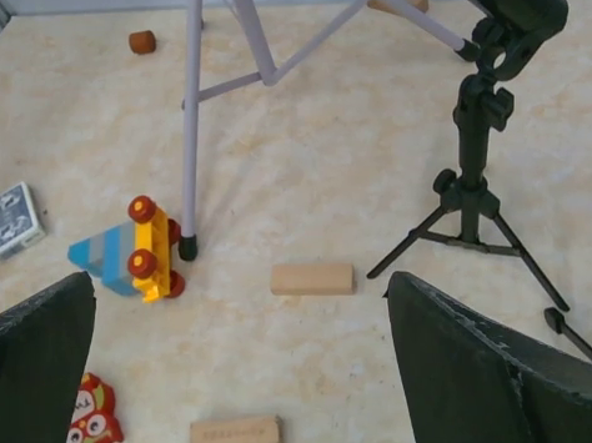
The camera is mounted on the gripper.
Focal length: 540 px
Query: Which way should I slide the picture under the crop box to centre the toy block vehicle, right or left?
Result: right
Query: If the image were cropped to keep only x >= width / 2, would the toy block vehicle be cut out?
Result: yes
